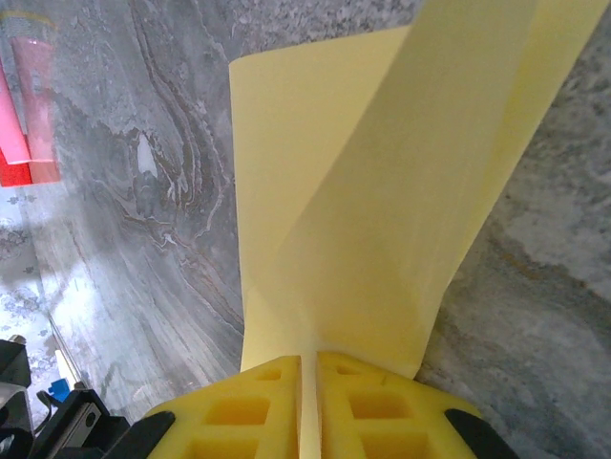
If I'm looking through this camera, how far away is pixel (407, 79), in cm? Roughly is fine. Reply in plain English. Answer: The distance from the camera to pixel (407, 79) is 6 cm.
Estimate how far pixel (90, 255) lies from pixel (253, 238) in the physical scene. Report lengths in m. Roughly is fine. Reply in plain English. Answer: The straight-line distance between pixel (253, 238) and pixel (90, 255) is 0.24 m.
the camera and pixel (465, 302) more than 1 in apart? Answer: yes
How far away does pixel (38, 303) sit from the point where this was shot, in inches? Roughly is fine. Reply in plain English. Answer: Relative to the camera, pixel (38, 303) sits at a depth of 24 in.
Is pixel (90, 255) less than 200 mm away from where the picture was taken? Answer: no
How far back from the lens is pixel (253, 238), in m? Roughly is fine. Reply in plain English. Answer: The depth of pixel (253, 238) is 0.11 m.
